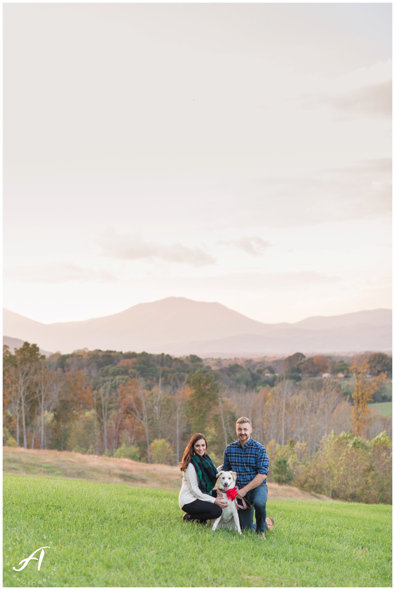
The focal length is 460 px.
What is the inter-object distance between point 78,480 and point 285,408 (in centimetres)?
5190

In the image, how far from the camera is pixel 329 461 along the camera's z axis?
40.8 m

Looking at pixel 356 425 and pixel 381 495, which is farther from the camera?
pixel 356 425

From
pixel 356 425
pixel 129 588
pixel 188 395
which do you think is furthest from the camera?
pixel 188 395

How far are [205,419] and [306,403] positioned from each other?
16.6 meters

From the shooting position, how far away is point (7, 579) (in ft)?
19.6

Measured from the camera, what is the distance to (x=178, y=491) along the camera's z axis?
25656mm

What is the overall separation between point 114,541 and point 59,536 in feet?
2.88

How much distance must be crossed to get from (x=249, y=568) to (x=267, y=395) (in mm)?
66124

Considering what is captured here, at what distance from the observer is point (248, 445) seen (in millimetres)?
8484

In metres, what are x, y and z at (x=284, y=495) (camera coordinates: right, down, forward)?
(5.78, 13.32, 30.50)

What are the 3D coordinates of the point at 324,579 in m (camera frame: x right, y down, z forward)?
(1.88, 4.21, 6.80)

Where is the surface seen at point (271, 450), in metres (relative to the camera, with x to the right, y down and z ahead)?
(8.89, 18.73, 55.44)

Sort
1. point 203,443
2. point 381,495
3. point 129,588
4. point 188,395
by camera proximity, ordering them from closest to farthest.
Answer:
point 129,588, point 203,443, point 381,495, point 188,395

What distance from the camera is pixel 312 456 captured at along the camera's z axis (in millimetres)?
60312

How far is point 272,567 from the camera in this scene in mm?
6805

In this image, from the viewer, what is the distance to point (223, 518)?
318 inches

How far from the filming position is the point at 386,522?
1555 cm

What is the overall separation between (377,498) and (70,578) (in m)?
38.5

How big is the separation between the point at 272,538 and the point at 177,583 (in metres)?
2.87

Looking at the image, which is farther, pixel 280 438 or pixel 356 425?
pixel 280 438

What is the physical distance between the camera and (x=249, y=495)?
839 centimetres

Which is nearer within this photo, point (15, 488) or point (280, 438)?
point (15, 488)
